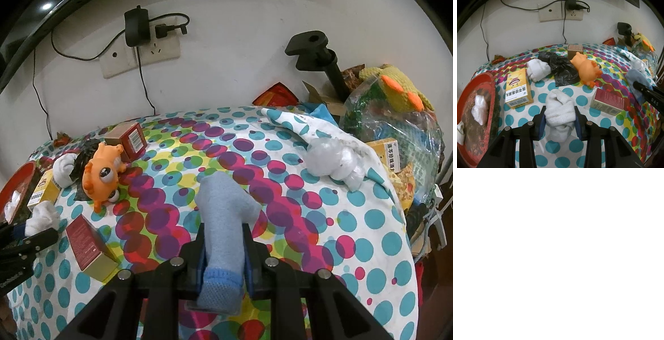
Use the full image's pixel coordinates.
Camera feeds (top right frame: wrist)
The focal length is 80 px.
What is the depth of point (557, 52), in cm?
27.0
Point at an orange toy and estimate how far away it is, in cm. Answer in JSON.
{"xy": [587, 69], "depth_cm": 14.6}
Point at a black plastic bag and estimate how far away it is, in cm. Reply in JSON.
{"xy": [561, 69], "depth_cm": 17.9}
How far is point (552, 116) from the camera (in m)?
0.09
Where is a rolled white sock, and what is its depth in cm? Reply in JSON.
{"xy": [559, 108], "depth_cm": 9.9}
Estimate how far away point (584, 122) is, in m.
0.08
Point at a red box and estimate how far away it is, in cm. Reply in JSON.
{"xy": [608, 102], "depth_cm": 11.6}
